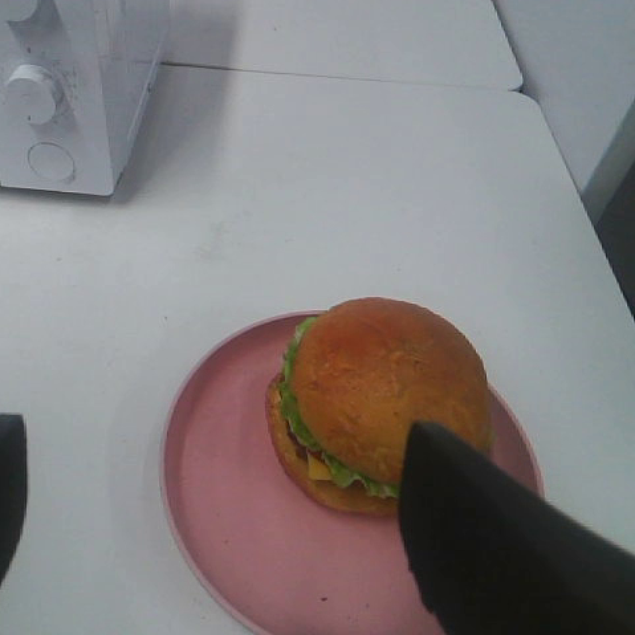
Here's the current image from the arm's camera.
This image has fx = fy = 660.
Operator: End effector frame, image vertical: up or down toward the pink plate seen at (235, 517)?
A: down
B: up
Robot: A
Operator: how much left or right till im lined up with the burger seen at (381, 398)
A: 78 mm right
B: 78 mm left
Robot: A
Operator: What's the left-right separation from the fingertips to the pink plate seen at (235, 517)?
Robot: 11 mm right.
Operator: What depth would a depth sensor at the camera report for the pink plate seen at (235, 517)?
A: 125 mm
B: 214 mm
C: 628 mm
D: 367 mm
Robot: D
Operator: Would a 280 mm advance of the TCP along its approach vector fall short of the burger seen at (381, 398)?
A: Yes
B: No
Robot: B
